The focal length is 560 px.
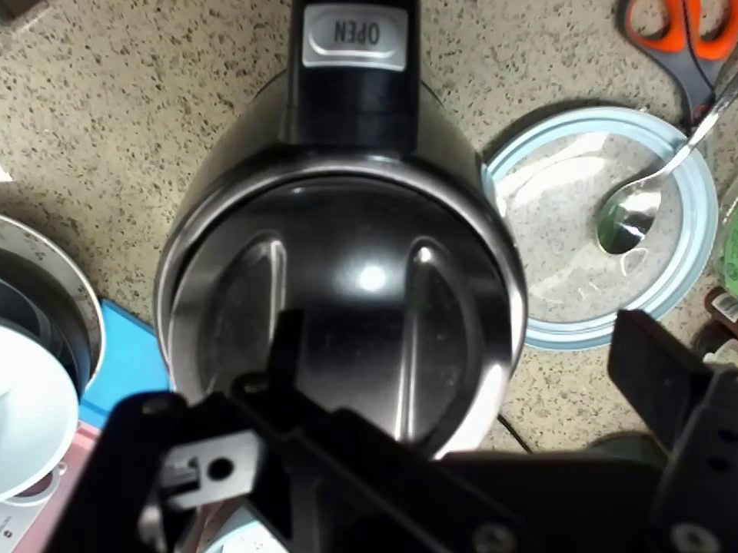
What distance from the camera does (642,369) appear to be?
5.74 inches

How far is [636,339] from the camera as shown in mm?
149

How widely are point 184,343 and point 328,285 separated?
52 mm

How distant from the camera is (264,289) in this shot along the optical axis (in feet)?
0.559

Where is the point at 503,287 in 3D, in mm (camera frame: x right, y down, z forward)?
(41, 3, 174)

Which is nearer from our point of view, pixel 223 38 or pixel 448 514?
pixel 448 514

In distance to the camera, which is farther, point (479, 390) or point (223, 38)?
point (223, 38)

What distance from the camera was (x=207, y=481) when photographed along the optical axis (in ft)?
0.369

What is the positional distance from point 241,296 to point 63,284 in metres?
0.295

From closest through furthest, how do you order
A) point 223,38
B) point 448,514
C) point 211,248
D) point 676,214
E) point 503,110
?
point 448,514 → point 211,248 → point 223,38 → point 503,110 → point 676,214

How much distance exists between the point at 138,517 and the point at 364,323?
9.8cm

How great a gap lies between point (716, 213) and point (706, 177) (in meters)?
0.031

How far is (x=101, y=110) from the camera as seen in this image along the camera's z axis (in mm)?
378

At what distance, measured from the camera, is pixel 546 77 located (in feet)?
1.253

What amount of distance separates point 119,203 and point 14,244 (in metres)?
0.076

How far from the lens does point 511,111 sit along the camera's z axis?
15.35 inches

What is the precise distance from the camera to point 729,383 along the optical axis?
0.119 meters

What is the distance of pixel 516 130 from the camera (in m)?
0.395

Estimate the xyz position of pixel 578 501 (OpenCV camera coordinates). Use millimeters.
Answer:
(32, 35, 88)

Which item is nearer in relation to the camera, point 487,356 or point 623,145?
point 487,356

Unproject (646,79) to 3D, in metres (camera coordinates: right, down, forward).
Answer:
(0.188, -0.133, 0.385)

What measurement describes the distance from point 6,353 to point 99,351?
59 mm

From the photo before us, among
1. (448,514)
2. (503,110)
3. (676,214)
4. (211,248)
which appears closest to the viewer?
(448,514)
